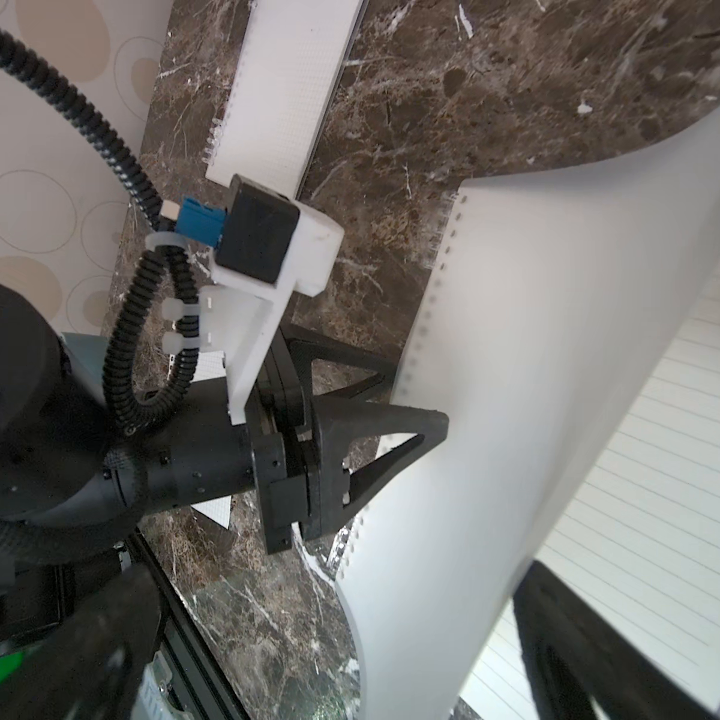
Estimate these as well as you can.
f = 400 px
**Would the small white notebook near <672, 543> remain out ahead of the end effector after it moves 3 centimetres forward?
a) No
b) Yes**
b

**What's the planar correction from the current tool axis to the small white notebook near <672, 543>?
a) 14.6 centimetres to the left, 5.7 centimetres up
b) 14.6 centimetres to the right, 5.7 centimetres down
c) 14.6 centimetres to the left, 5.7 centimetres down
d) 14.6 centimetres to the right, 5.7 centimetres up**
b

